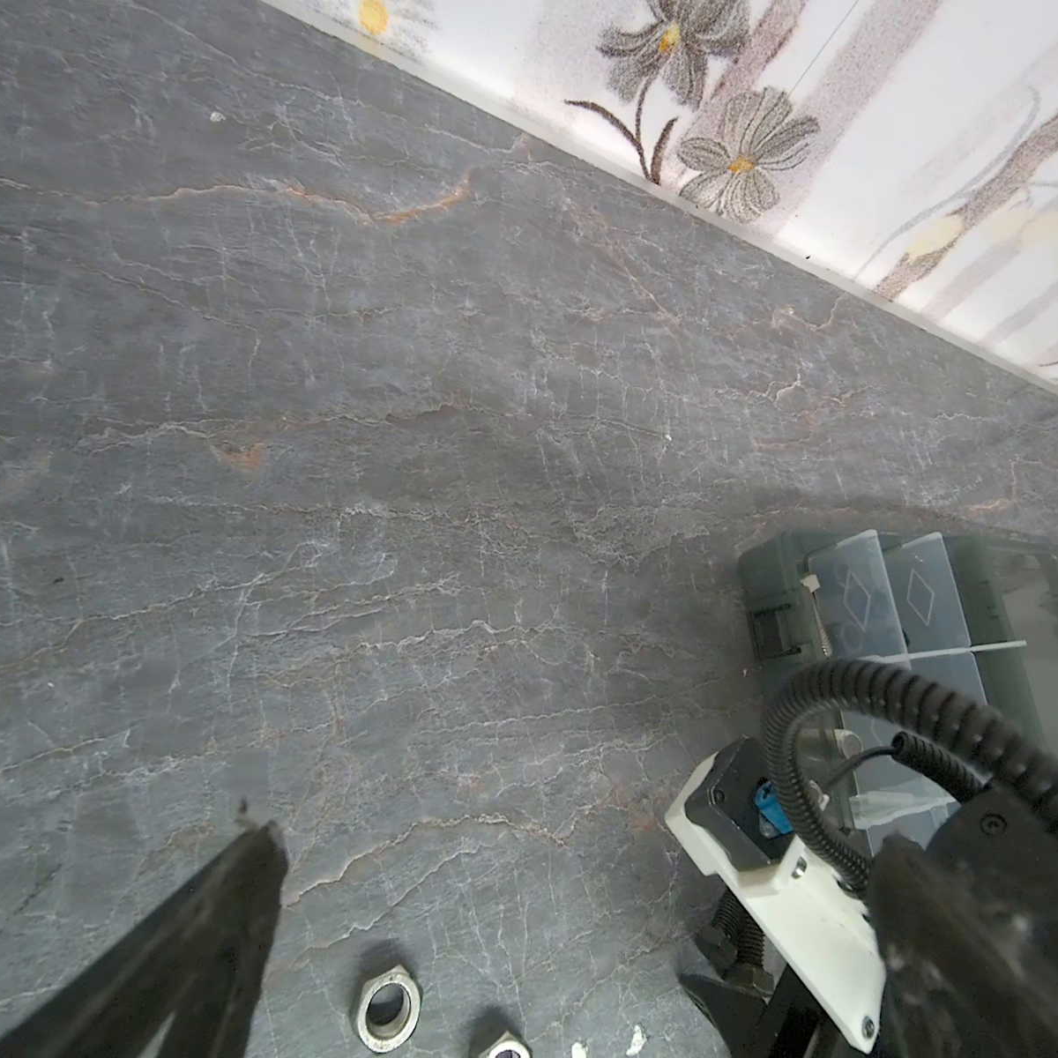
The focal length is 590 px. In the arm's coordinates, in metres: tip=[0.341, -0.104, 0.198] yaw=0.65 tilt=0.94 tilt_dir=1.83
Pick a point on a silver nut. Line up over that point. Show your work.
Silver nut: pixel (388, 1004)
Going straight down, the gripper lands at: (368, 806)
Gap right in the picture ≈ 0.015 m
Gap up in the picture ≈ -0.066 m
Picture right, in the arm's axes = (cos(yaw), sin(yaw)) = (cos(0.65), sin(0.65)) = (0.796, 0.605)
Picture up, in the arm's axes = (-sin(yaw), cos(yaw)) = (-0.605, 0.796)
Move = gap right × picture right + gap up × picture up = 0.015 × (0.796, 0.605) + (-0.066) × (-0.605, 0.796) = (0.052, -0.043) m
Goal = tip + move = (0.341, -0.104) + (0.052, -0.043) = (0.393, -0.147) m
Distance to move = √(0.052² + (-0.043)²) = 0.067 m
Lined up already (within 0.02 m)? 0.067 ≥ 0.02, so no
